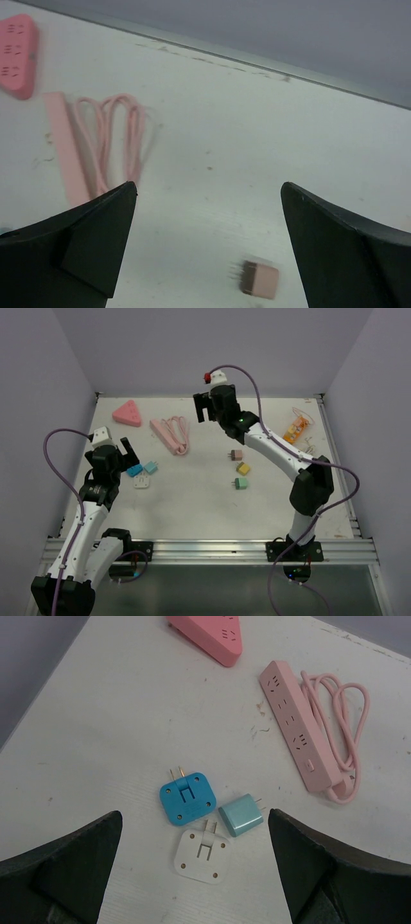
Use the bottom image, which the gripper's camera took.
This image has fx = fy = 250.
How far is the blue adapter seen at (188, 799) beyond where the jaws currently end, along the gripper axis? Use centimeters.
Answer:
10.4 cm
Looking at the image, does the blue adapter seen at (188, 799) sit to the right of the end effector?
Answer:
no
